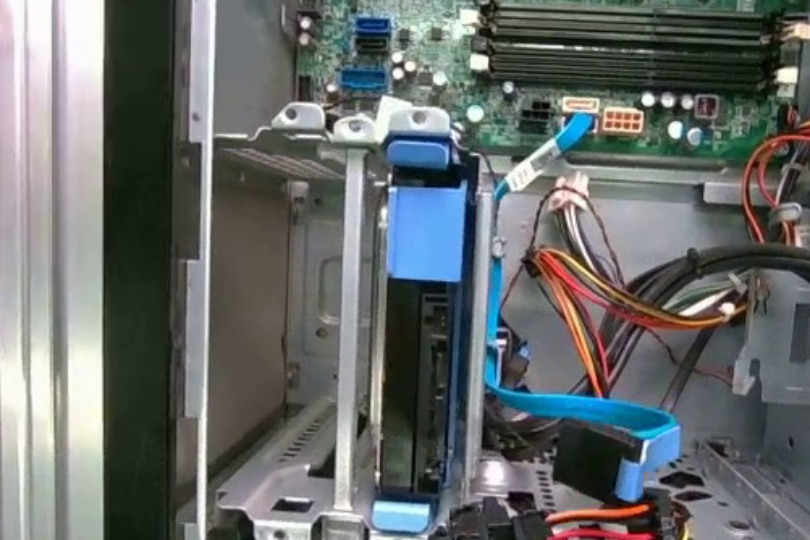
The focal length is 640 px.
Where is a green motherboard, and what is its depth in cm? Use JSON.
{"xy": [490, 12], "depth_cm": 29.9}
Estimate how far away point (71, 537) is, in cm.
36.7
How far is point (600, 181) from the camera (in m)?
0.33
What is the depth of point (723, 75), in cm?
30.4
